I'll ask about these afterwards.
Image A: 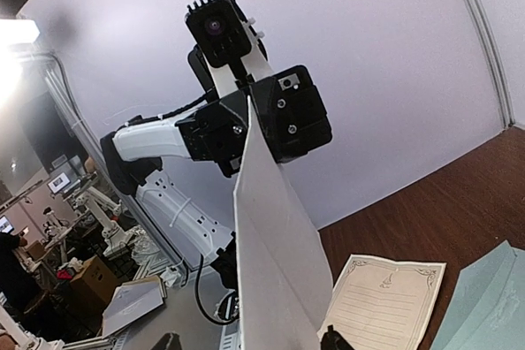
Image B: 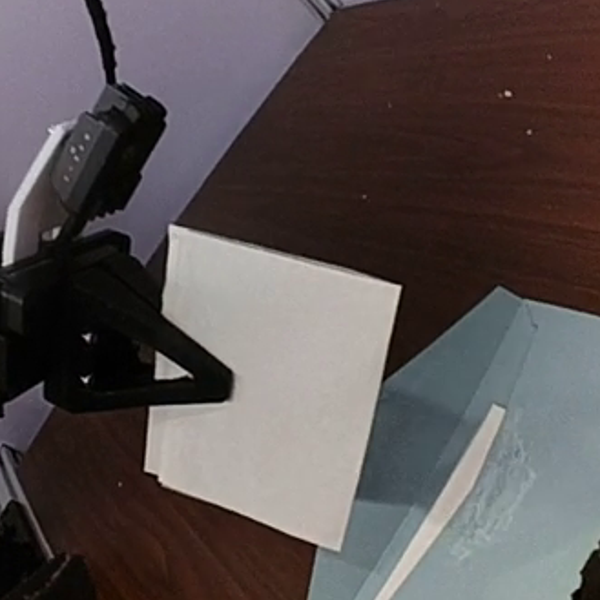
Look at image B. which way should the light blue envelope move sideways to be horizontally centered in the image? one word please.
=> left
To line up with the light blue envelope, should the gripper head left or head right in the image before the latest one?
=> right
